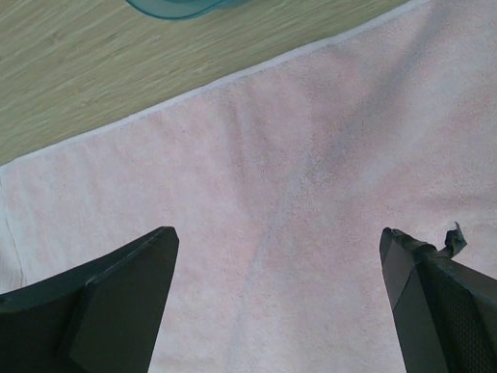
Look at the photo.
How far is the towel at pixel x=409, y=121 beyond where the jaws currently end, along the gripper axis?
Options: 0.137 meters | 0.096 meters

0.137 meters

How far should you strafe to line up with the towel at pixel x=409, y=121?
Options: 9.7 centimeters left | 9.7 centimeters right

9.7 centimeters right

